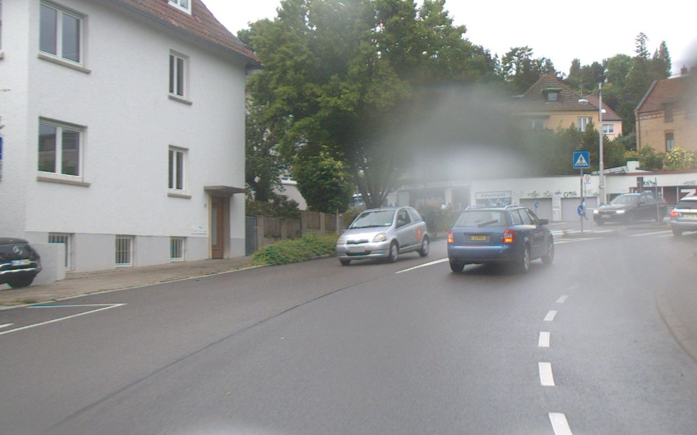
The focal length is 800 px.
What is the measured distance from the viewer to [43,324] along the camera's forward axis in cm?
1175

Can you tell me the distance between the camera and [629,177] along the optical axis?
5757cm

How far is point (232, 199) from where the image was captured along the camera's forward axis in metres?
29.5

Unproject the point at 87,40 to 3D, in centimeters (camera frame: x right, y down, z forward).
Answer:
(-728, -473, 2251)

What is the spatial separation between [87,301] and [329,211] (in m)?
27.5

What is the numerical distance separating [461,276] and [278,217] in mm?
18203

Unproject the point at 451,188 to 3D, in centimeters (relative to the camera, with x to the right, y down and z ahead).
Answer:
(797, -219, 6153)

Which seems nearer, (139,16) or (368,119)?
(139,16)

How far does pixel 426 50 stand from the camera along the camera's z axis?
29744mm

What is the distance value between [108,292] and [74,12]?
886 centimetres

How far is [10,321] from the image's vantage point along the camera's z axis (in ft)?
42.0

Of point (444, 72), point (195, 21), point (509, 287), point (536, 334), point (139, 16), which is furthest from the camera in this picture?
point (444, 72)

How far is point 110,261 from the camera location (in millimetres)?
23112

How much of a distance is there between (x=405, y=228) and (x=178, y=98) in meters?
9.01

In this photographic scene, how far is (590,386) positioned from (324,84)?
25.2 m

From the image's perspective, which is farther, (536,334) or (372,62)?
(372,62)

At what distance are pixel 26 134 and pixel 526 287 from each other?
43.2 ft

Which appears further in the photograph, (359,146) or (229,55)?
(359,146)

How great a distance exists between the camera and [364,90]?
30036 mm

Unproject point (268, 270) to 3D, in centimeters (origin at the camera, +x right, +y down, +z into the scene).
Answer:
(-222, 138, 2223)

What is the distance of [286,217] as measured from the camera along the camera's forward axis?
114 feet

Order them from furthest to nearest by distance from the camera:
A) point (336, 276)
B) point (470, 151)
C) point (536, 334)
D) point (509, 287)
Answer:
1. point (470, 151)
2. point (336, 276)
3. point (509, 287)
4. point (536, 334)

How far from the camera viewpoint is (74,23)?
2521 cm
